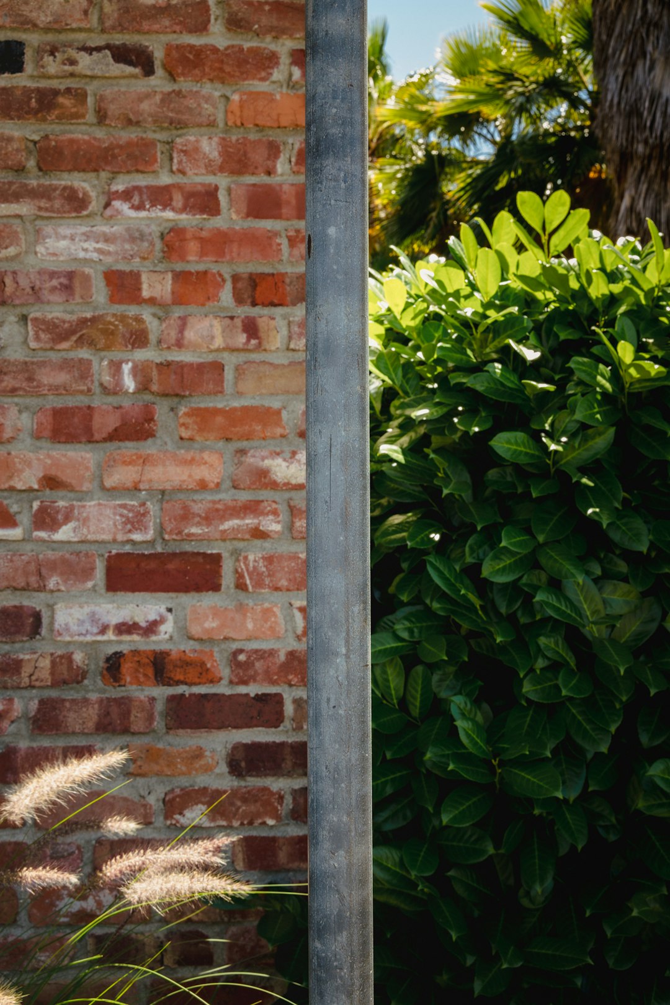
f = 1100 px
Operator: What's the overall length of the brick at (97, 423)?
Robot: Roughly 0.20 metres
